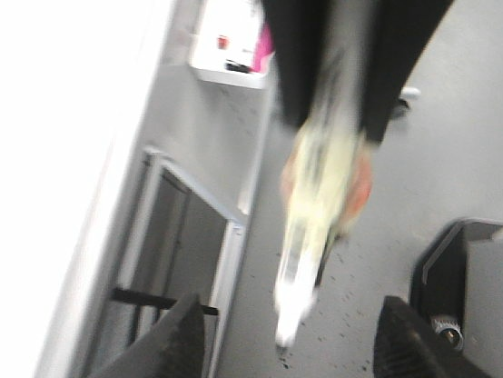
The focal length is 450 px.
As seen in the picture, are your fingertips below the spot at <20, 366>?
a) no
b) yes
a)
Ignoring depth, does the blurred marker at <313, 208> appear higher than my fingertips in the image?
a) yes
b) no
a)
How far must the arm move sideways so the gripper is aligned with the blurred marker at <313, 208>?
Right by 0.3 in.
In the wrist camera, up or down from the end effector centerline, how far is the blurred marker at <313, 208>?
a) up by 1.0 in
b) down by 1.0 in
a)
